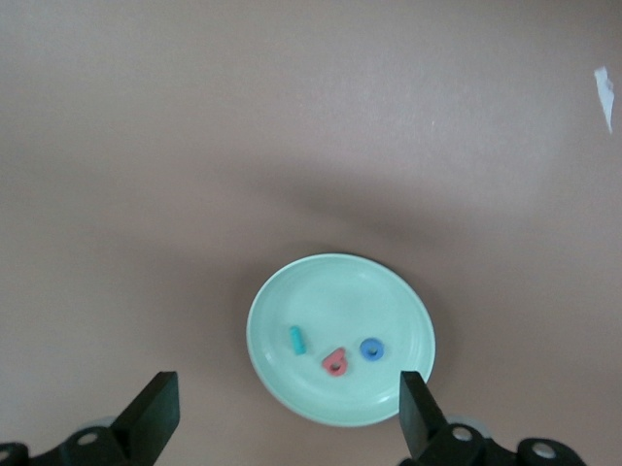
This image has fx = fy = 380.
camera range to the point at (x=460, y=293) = 38.5 centimetres
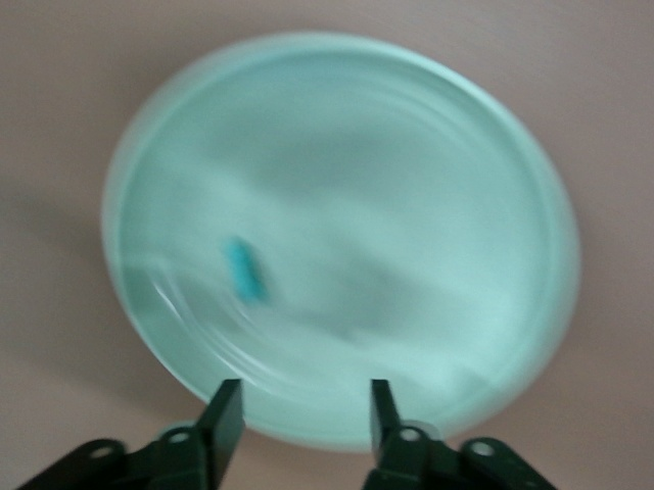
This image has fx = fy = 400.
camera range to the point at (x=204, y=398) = 21.4 centimetres
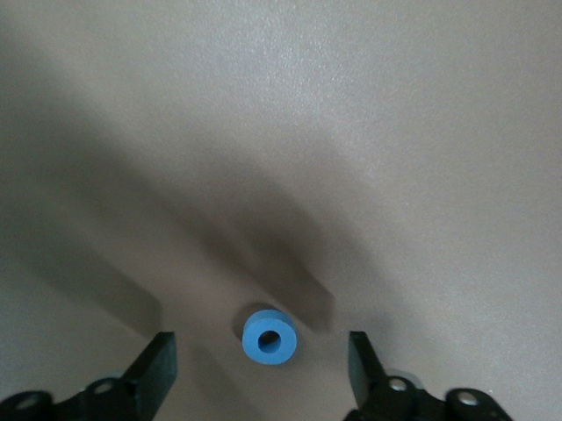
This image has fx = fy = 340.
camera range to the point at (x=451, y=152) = 14.5 centimetres
